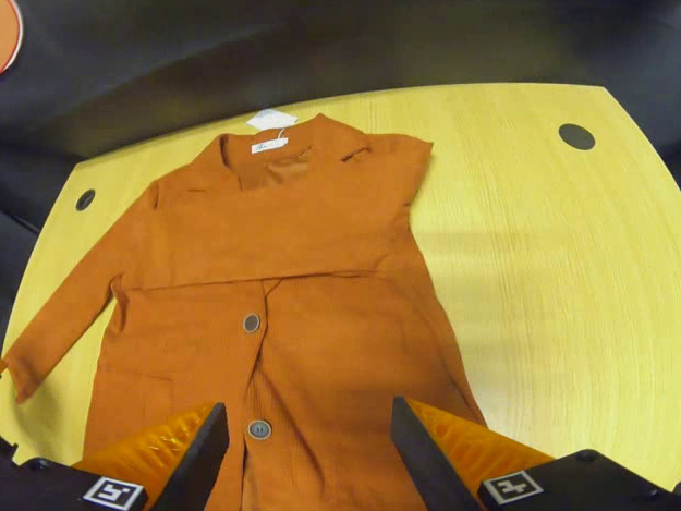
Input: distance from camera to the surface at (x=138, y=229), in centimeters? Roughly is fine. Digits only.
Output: 45
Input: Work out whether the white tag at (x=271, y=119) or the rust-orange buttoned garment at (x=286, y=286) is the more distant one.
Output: white tag
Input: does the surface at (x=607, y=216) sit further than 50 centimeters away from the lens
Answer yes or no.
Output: no
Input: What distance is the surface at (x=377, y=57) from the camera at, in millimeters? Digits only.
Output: 427
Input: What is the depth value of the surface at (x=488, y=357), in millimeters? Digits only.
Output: 299
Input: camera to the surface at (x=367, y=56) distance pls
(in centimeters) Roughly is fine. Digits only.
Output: 42
